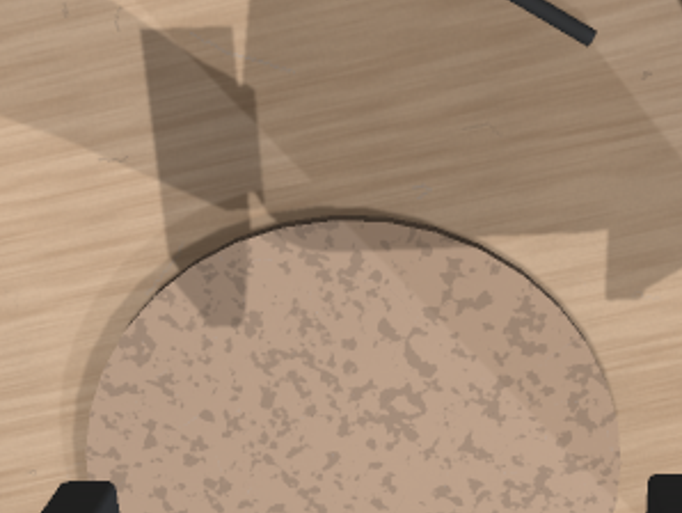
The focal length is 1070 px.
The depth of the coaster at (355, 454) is 207 mm.
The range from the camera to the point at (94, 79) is 193 mm.
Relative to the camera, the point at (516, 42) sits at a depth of 187 mm.
